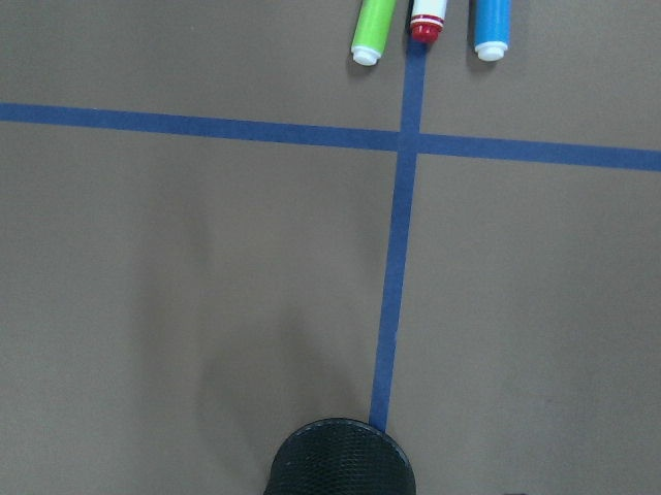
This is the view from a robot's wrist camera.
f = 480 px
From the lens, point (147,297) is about 10.7 inches away.
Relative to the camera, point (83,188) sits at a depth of 10.6 inches.
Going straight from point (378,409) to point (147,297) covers 5.7 inches.
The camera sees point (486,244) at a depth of 9.7 inches.
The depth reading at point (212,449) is 10.9 inches.
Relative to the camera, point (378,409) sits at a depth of 10.4 inches.
